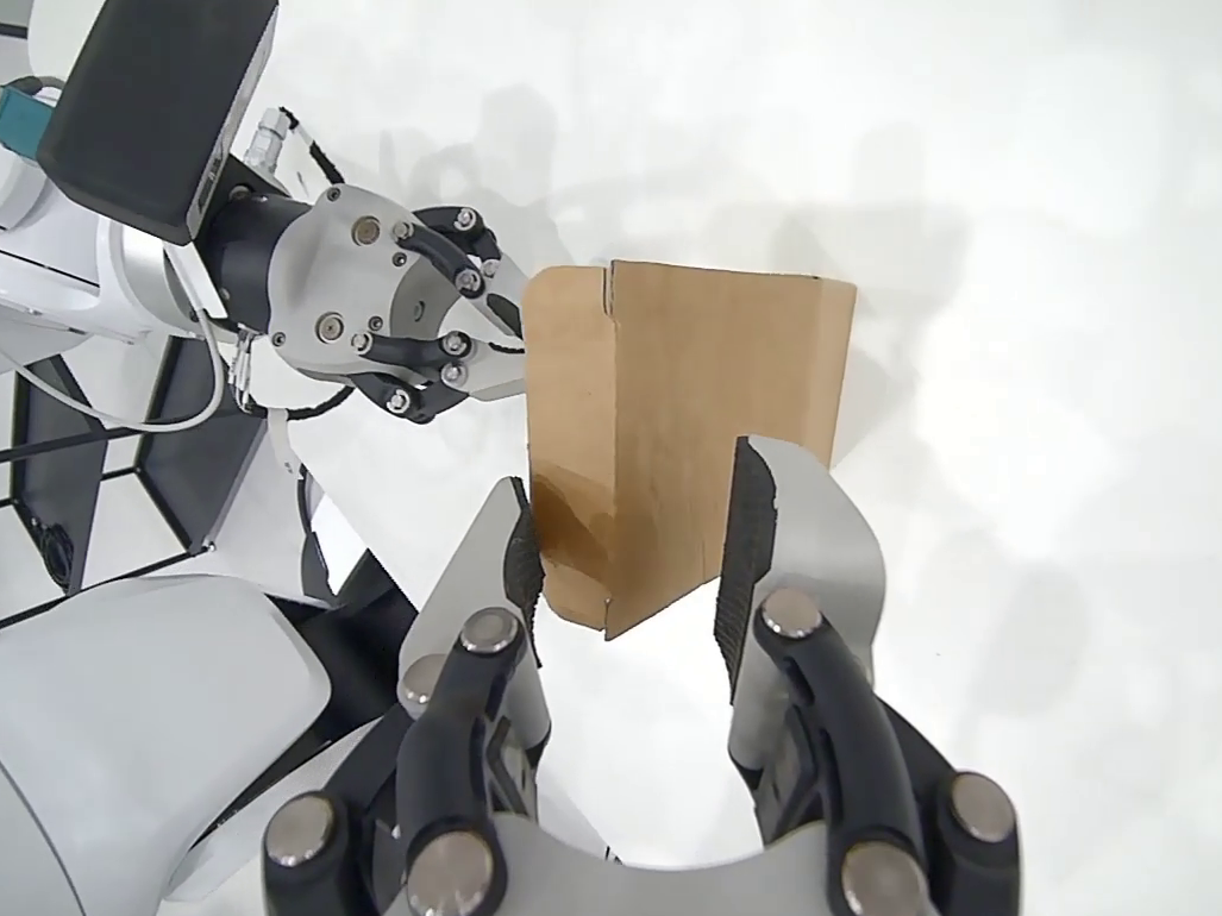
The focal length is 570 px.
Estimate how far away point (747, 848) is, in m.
0.34
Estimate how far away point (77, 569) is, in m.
1.30
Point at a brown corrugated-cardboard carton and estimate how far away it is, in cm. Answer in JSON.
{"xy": [652, 366], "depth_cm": 12.3}
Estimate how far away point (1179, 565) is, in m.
0.21
